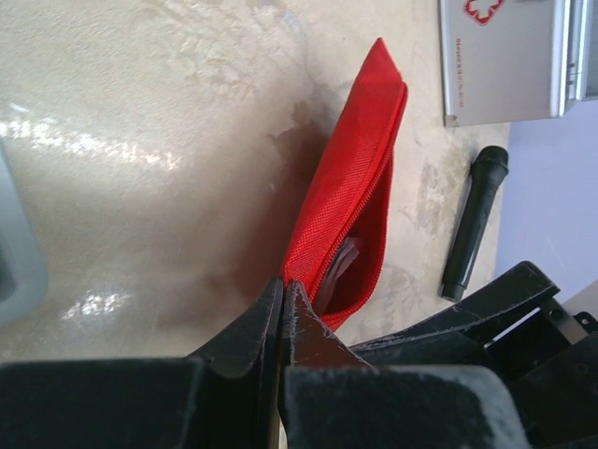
Query: Figure out whether point (177, 236) or point (405, 211) is nearer the camera.
Result: Point (177, 236) is closer.
Query: How far away from the viewer does point (431, 98) sit? In cm, please.
Result: Somewhere near 41.1 centimetres.
Query: Is the camera more than 32 centimetres away from point (63, 61)? (Y/N)
Result: N
Query: is the camera less than 4.1 centimetres away from point (264, 426)
(Y/N)
Result: N
Query: What's the range from the camera to point (346, 188)? In cm, please.
Result: Around 16.6 centimetres.
Query: Find the depth of point (93, 238). In cm, please.
Result: Around 15.8 centimetres.
